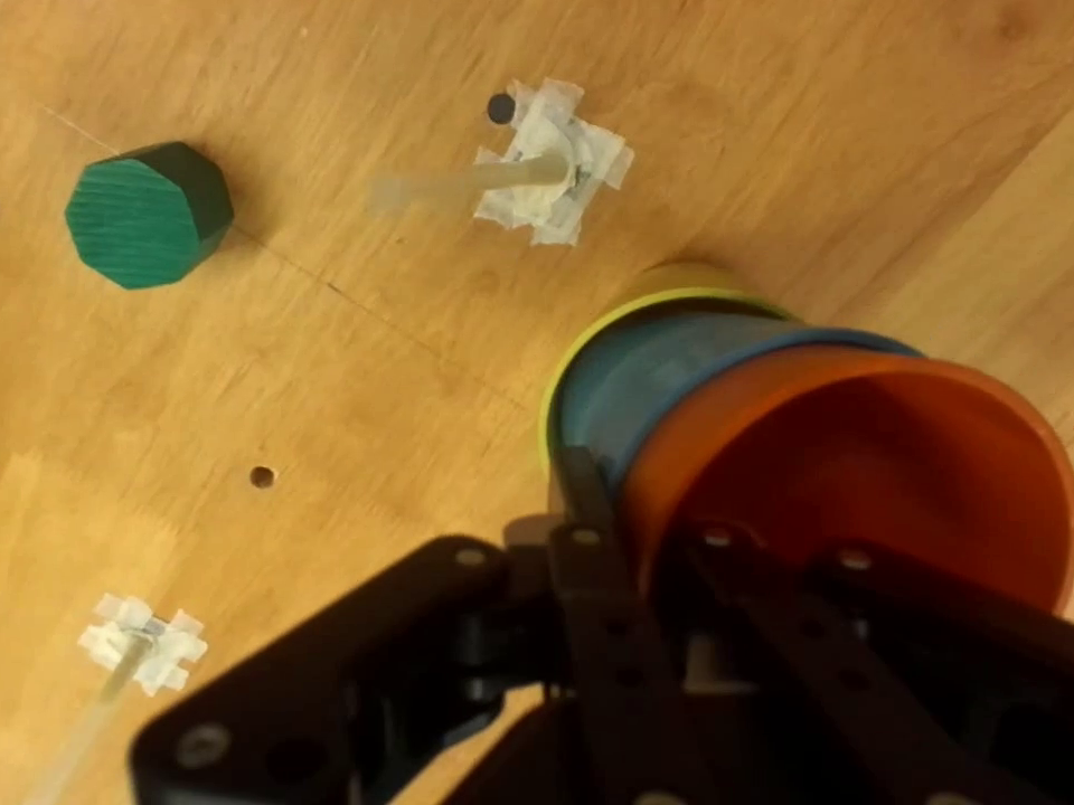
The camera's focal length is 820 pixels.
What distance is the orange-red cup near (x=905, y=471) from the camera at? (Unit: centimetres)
18.0 cm
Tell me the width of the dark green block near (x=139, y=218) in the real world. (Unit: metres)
0.049 m
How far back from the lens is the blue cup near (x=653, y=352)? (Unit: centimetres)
17.9 cm
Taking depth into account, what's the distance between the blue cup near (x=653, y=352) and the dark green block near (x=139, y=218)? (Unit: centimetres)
15.1 cm
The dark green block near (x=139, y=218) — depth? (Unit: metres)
0.236 m
